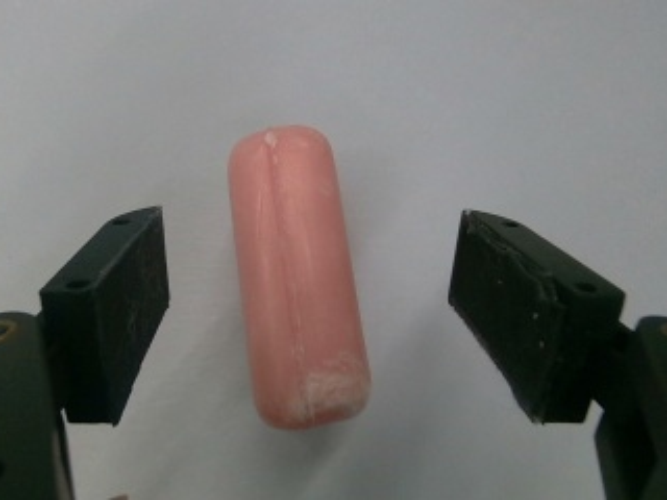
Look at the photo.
* **width (the pink sausage) (m):** 0.029
* **real length of the pink sausage (m):** 0.077
* **the pink sausage distance to camera (m):** 0.112
